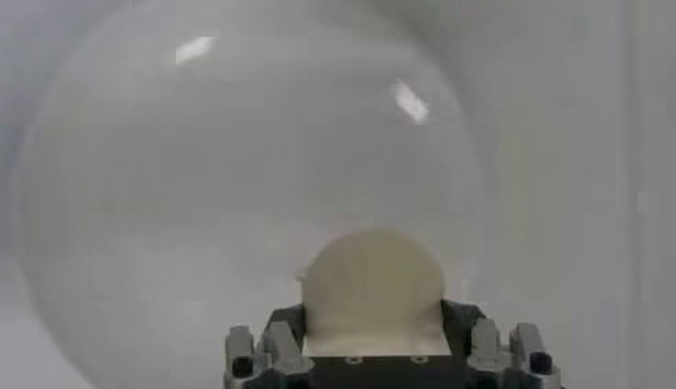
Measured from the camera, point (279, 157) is 0.323 m away.
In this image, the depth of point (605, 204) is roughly 0.409 m.
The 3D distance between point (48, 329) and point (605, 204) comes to 0.451 m.
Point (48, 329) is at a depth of 0.280 m.
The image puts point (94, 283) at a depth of 0.290 m.
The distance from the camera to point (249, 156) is 0.318 m.
